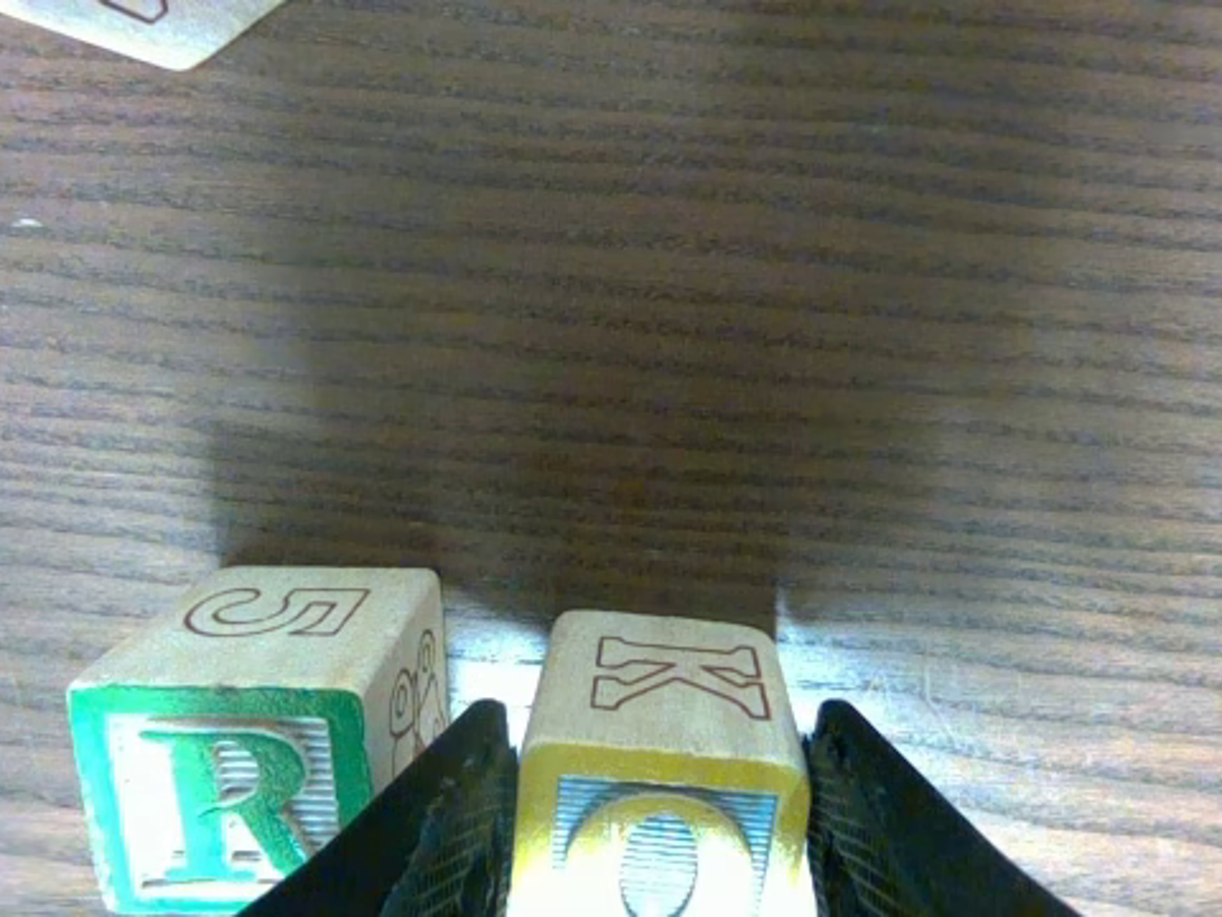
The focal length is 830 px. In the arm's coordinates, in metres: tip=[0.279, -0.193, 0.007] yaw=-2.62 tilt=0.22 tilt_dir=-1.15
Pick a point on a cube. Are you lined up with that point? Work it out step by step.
Cube: at (663, 773)
Spot straight below the gripper: (643, 752)
Offset right in the image ≈ 0.002 m
Offset up in the image ≈ 0.008 m (as if seen from straight overhead; perspective puts the point's pixel below the landing spot)
Image right, in the arm's axes = (cos(yaw), sin(yaw)) = (cos(-2.62), sin(-2.62)) = (-0.867, -0.498)
Image up, in the arm's axes = (-sin(yaw), cos(yaw)) = (0.498, -0.867)
Move = offset right · image right + offset up · image up = 0.002 · (-0.867, -0.498) + 0.008 · (0.498, -0.867) = (0.002, -0.008) m
New position = tip + move = (0.279, -0.193) + (0.002, -0.008) = (0.281, -0.201) m
Distance to move = √(0.002² + (-0.008)²) = 0.008 m
Lined up (within 0.02 m)? 0.008 < 0.02, so yes
